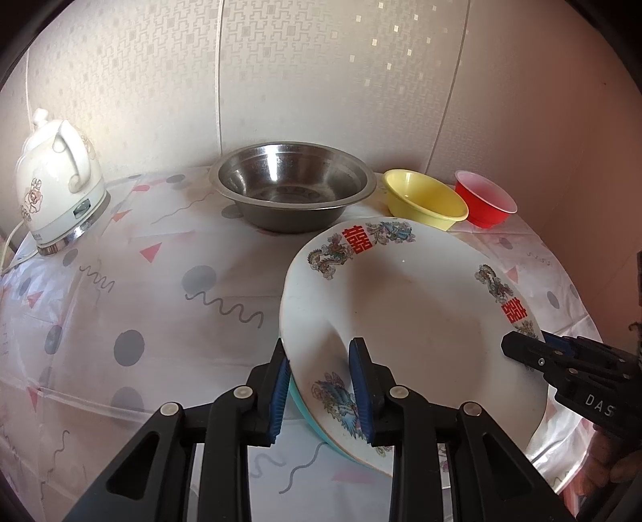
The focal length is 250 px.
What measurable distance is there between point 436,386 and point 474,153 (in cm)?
51.5

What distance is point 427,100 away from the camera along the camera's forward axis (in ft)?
1.048

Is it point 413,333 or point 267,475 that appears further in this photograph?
point 413,333

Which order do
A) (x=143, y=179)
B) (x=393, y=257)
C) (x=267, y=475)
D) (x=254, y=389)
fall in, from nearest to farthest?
(x=254, y=389)
(x=267, y=475)
(x=393, y=257)
(x=143, y=179)

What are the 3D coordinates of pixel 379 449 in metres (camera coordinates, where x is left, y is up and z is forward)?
(-0.025, -0.070, 0.082)

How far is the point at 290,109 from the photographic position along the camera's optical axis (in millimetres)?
308

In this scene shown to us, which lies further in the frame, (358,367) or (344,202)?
(344,202)

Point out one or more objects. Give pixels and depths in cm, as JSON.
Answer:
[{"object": "white decorated plate", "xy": [413, 305], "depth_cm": 17.6}, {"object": "steel bowl", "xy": [292, 193], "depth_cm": 29.6}]

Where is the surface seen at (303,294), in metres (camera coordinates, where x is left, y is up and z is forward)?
(0.009, -0.008, 0.133)

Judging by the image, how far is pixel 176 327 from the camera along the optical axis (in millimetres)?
159

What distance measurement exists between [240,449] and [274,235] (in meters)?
0.207

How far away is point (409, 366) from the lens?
0.476 feet

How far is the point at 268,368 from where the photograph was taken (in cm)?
9.1

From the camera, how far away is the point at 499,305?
0.164 meters

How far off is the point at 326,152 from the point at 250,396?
294 mm

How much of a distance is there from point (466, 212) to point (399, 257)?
0.145 metres

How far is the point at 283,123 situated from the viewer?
323mm

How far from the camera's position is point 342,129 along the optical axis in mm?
348
